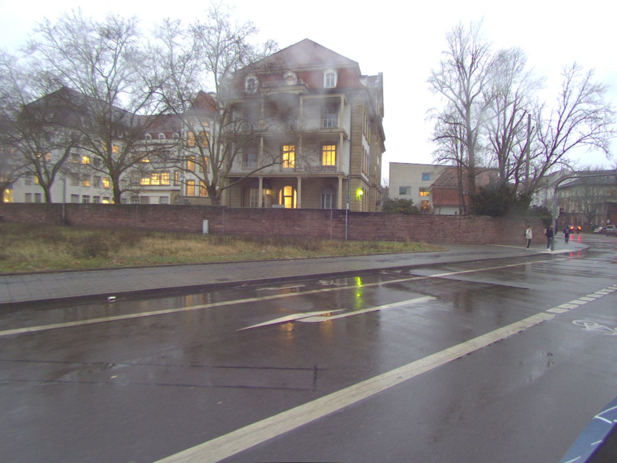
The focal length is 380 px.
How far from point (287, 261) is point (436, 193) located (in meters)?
59.5

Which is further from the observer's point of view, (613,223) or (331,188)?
(613,223)

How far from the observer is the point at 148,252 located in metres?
12.7

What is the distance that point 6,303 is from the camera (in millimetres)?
6606

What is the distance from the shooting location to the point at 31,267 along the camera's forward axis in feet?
30.6

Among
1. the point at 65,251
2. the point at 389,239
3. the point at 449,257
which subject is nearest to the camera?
the point at 65,251

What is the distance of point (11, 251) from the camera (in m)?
10.5

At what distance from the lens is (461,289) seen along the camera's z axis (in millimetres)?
9647

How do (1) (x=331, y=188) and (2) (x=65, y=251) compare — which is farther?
(1) (x=331, y=188)

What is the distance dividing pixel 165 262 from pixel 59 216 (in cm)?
3489

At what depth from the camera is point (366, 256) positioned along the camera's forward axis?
16532mm

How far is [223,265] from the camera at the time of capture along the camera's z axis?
39.0 feet

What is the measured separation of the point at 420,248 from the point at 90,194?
63.6 meters

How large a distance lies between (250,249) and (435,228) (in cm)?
1976

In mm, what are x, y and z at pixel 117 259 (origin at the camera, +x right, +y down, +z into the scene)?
(-5695, 799, 11311)

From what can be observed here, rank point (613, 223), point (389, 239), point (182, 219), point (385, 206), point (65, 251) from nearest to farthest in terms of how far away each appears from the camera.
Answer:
point (65, 251)
point (389, 239)
point (385, 206)
point (182, 219)
point (613, 223)

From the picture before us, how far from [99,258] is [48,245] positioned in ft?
10.1

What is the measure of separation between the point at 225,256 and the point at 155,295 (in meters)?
5.11

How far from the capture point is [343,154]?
42.5 metres

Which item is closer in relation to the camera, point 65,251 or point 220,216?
point 65,251

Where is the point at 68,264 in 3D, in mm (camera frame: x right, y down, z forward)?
(-6321, 835, 9946)

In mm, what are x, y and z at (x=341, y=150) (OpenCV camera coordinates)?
(3445, -8118, 39672)

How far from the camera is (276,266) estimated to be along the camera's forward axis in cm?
1236
